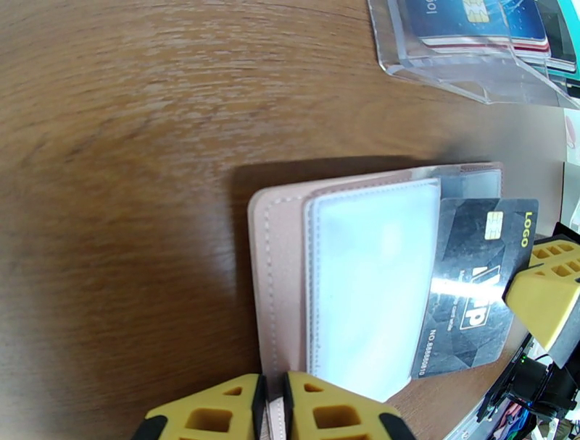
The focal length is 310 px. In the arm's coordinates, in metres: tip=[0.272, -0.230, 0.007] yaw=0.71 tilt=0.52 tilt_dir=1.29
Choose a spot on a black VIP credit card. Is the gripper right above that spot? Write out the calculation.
Black VIP credit card: at (486, 234)
Spot straight below the gripper: (282, 374)
Error right in the picture ≈ 0.078 m
Error up in the picture ≈ 0.044 m
Picture right, in the arm's axes = (cos(yaw), sin(yaw)) = (cos(0.71), sin(0.71)) = (0.758, 0.652)
Picture up, in the arm's axes = (-sin(yaw), cos(yaw)) = (-0.652, 0.758)
Move = error right · picture right + error up · picture up = 0.078 · (0.758, 0.652) + 0.044 · (-0.652, 0.758) = (0.030, 0.084) m
Goal = tip + move = (0.272, -0.230) + (0.030, 0.084) = (0.302, -0.146) m
Distance to move = √(0.030² + 0.084²) = 0.089 m
Lined up (within 0.02 m)? 0.089 ≥ 0.02, so no
